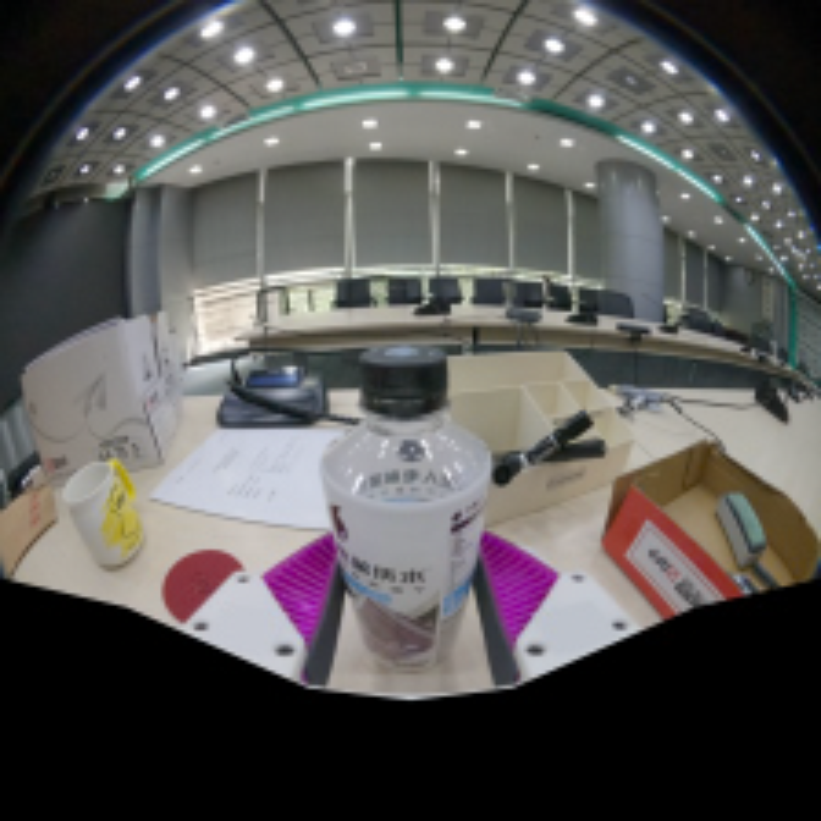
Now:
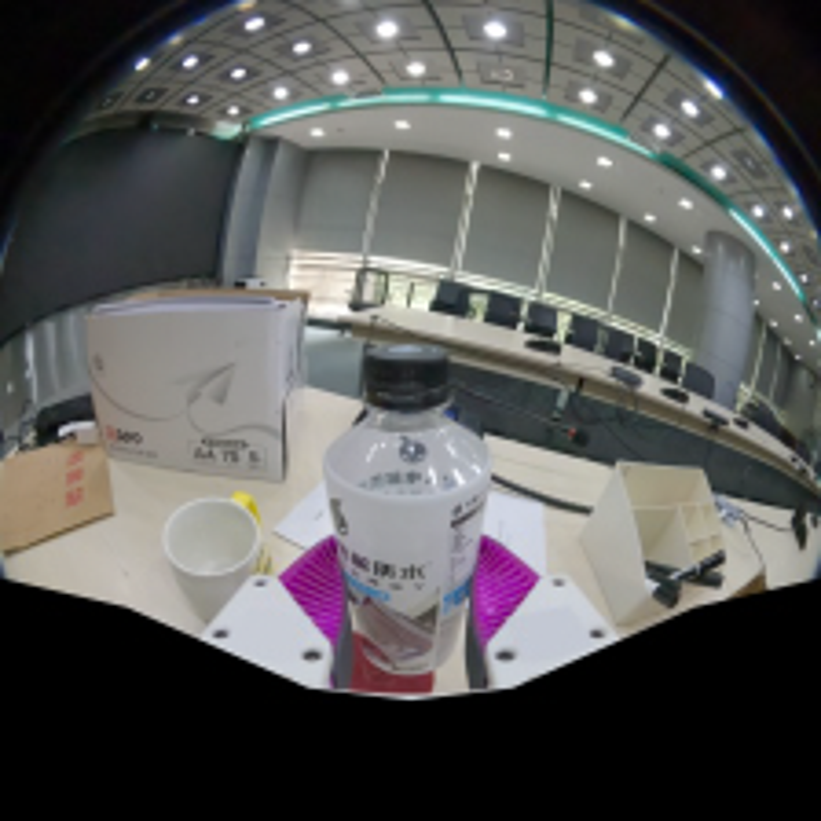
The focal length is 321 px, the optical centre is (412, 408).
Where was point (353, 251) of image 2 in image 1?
[250, 275]
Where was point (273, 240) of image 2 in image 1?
[173, 284]
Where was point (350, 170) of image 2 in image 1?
[232, 198]
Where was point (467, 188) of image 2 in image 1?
[346, 186]
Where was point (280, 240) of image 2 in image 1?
[180, 282]
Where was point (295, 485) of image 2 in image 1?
[169, 463]
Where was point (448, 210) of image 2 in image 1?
[332, 211]
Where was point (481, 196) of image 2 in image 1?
[361, 189]
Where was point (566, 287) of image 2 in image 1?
[462, 255]
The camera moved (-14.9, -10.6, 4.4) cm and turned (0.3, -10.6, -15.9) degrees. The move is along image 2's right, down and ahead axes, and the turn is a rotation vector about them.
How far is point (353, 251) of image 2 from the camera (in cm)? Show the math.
In image 1: (250, 275)
Lens distortion: too large to triangulate
Estimated depth ≈ 448.6 cm
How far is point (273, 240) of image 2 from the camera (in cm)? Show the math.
In image 1: (173, 284)
Lens distortion: too large to triangulate
Estimated depth ≈ 383.0 cm
